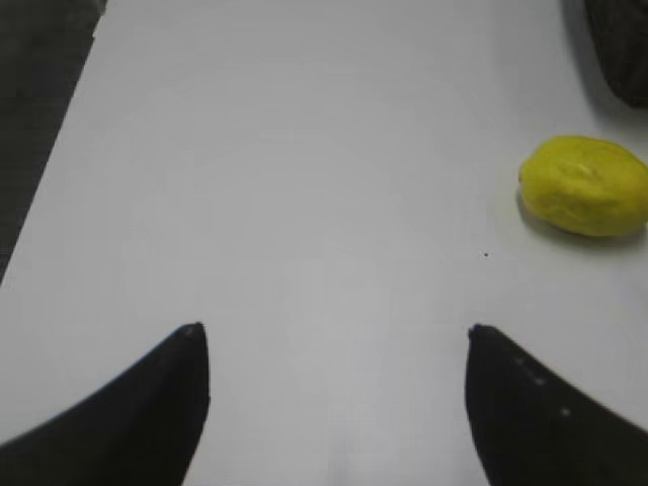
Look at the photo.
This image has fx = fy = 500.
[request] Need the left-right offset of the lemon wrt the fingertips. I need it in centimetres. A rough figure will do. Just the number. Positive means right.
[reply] 15
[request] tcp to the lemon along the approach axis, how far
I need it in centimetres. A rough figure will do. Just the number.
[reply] 19
